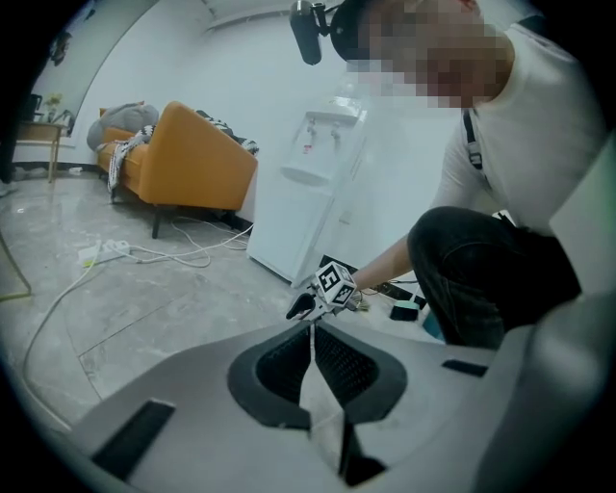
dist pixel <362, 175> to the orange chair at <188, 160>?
93.9 centimetres.
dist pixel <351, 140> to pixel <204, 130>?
61.3 centimetres.
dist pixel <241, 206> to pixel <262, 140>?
51.6 centimetres.
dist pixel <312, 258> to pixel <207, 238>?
56.3 centimetres.
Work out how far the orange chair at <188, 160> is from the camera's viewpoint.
43.7 centimetres.
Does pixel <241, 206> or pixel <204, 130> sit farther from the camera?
Pixel <241, 206>.
